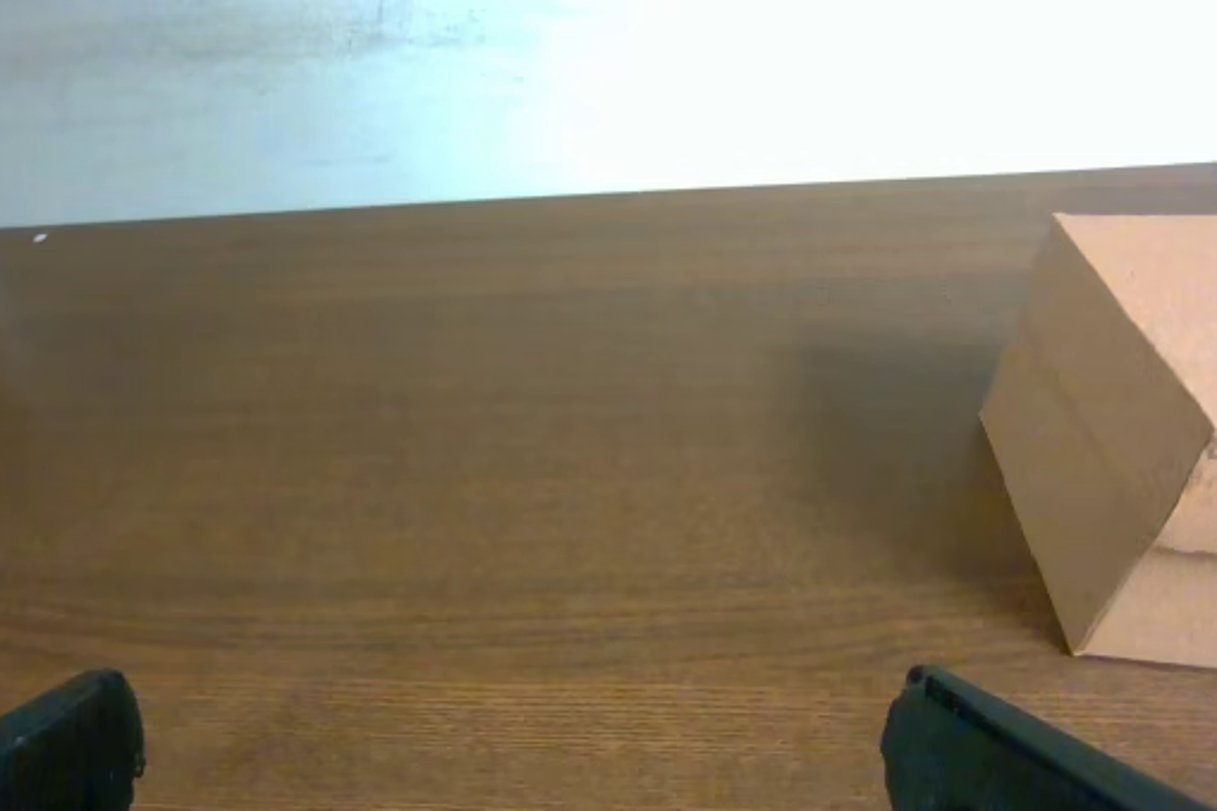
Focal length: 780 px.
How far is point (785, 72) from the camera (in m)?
0.538
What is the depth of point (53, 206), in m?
0.649
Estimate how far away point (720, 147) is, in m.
0.575
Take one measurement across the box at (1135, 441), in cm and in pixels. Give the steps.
Physical size ≈ 15.8 cm
Opposite edges: (1135, 218), (1135, 656)
Size in pixels = 656 - 218 = 438 px
